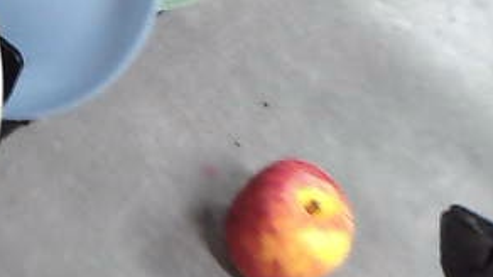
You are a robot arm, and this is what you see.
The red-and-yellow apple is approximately 7.8 cm in width.
